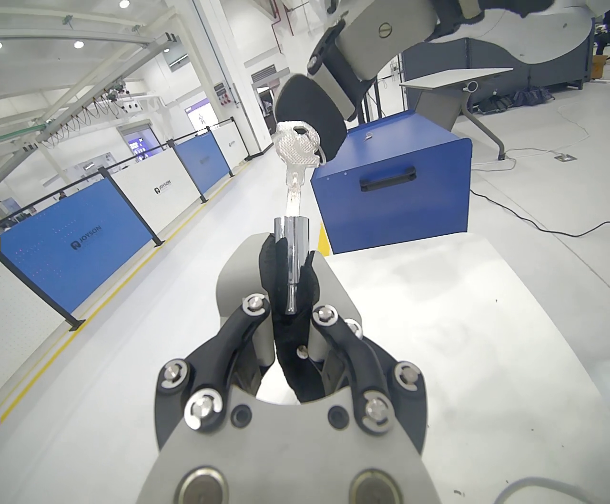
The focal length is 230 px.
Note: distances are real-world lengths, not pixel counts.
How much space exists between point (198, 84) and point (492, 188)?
6543 millimetres

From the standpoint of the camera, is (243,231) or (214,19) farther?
(214,19)

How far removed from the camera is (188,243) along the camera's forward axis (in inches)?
115.40

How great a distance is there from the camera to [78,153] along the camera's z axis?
4600 mm

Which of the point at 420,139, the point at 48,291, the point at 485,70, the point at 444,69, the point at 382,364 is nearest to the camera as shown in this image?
the point at 382,364

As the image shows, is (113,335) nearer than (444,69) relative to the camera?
Yes

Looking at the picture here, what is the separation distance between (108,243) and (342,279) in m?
3.108

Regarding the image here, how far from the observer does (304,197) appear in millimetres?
2751

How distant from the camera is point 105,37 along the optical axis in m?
3.718

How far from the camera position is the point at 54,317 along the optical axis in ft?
6.800

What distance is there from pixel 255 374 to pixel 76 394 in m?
2.191

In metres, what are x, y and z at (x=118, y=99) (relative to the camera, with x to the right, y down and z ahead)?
(-4.091, -3.687, 5.058)

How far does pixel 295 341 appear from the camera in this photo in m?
0.108

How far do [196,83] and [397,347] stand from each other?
715.6cm

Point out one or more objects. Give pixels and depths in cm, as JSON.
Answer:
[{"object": "lock", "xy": [291, 248], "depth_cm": 11.5}, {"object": "key", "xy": [298, 148], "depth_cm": 12.8}]

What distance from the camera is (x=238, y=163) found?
224.67 inches

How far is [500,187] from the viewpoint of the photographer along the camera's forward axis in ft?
5.423

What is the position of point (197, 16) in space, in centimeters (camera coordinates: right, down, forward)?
(-195.3, -491.3, 430.4)
